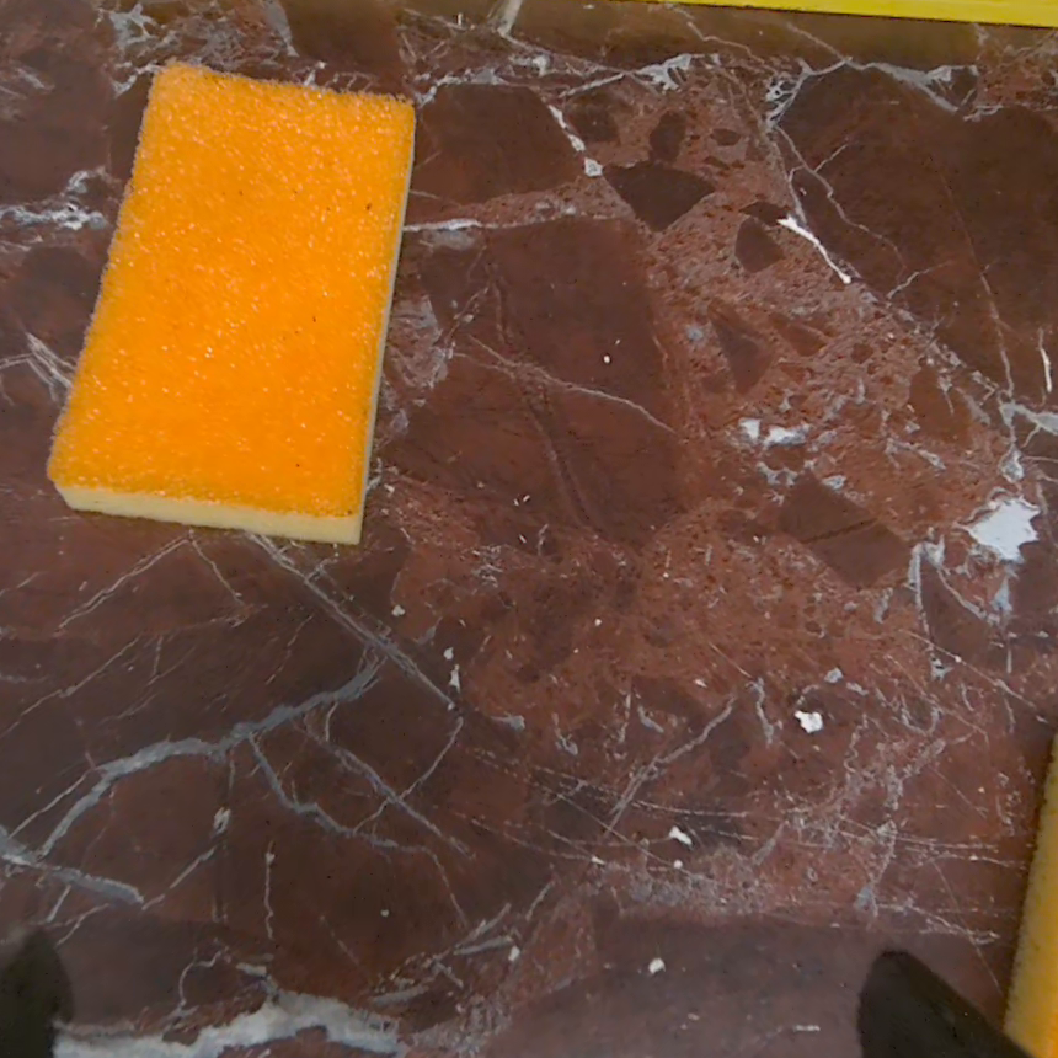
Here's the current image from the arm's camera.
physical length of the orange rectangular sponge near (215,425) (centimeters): 11.5
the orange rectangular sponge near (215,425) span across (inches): 2.7
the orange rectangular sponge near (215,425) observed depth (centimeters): 18.9
